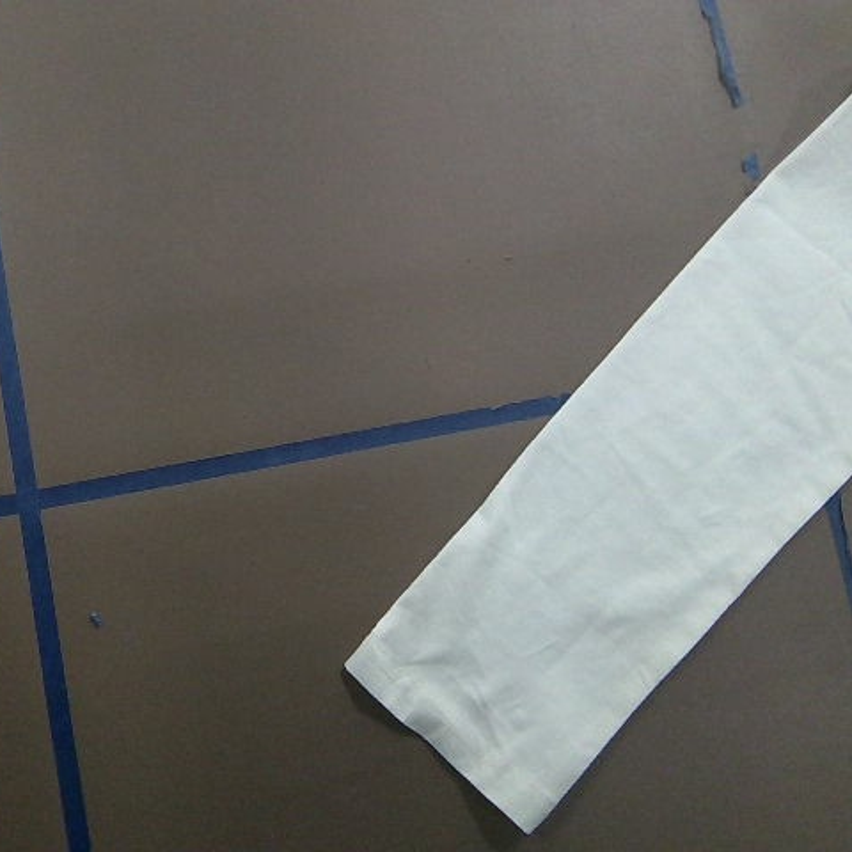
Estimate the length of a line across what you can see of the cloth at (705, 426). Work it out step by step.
True span ~ 13.2 cm
Edge pixels: (616, 346), (807, 519)
Span in the image = sqrt((807 - 616)**2 + (519 - 346)**2) = 258 px
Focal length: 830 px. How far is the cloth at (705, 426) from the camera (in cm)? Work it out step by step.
Depth = focal length * true span / span in the image = 830 * 13.2 / 258 = 42.5 cm
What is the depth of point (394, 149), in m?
0.43
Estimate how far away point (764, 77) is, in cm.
45.6
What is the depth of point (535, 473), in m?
0.42
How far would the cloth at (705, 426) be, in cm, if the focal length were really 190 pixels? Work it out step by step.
Depth = focal length * true span / span in the image = 190 * 13.2 / 258 = 9.7 cm
